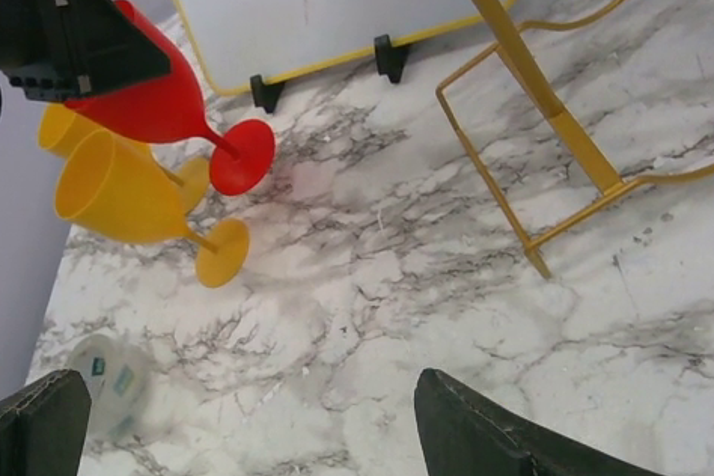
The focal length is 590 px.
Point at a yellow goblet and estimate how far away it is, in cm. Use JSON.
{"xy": [113, 192], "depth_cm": 46.5}
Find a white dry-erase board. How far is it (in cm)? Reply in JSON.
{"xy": [277, 12], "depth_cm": 54.9}
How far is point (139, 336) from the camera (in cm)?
65.0
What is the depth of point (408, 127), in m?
0.490
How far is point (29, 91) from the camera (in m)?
0.364
